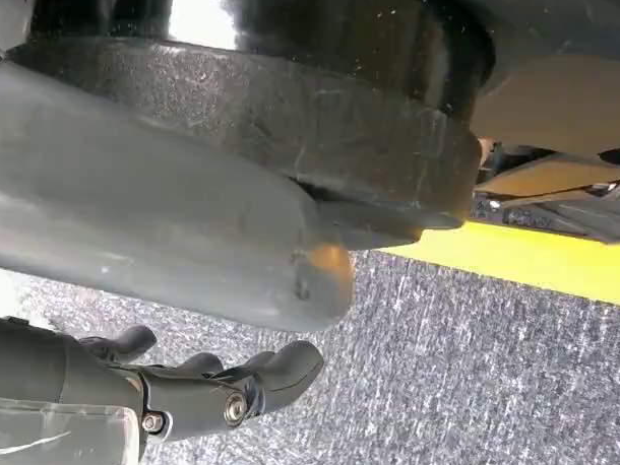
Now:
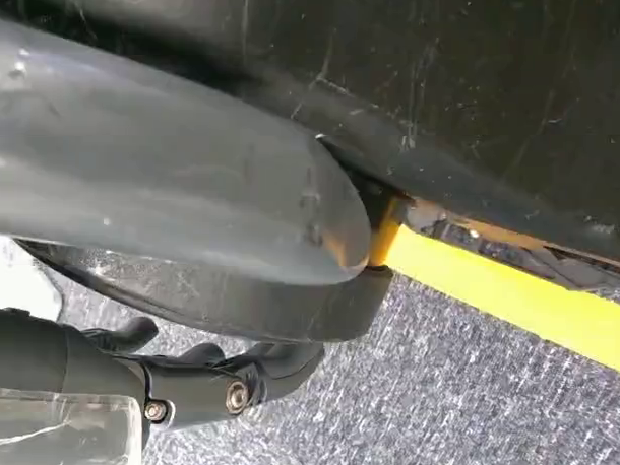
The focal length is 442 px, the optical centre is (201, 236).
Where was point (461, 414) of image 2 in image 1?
[524, 397]
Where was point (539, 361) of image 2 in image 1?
[594, 325]
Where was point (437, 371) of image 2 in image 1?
[487, 355]
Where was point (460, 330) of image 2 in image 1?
[502, 308]
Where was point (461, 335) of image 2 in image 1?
[504, 313]
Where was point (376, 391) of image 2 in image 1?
[426, 389]
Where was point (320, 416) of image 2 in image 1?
[372, 428]
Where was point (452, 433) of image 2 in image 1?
[519, 419]
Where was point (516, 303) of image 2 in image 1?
[555, 268]
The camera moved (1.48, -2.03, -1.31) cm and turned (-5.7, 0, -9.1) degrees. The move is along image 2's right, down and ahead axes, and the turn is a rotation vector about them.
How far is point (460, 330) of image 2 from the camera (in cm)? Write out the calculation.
Match in image 1: (502, 308)
Lens distortion: small
Corrected for the turn = (502, 308) rotated by (5.7, 0, 9.1) degrees = (486, 309)
Disparity in x = 486 − 460 = 26 px
Pixels from centre = 486 − 201 = 285 px
Depth = (focal length × move right − pixels from centre × move ahead) ÷ disparity = (442 × 1.48 − 285 × (-1.31)) ÷ 26 = (654.16 − (-373.35)) ÷ 26 = 1027.51 ÷ 26 = 39.5 cm
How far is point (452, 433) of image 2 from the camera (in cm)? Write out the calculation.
Match in image 1: (519, 419)
Lens distortion: small
Corrected for the turn = (519, 419) rotated by (5.7, 0, 9.1) degrees = (478, 415)
Disparity in x = 478 − 452 = 26 px
Pixels from centre = 478 − 201 = 277 px
Depth = (focal length × move right − pixels from centre × move ahead) ÷ disparity = (442 × 1.48 − 277 × (-1.31)) ÷ 26 = (654.16 − (-362.87)) ÷ 26 = 1017.03 ÷ 26 = 39.1 cm
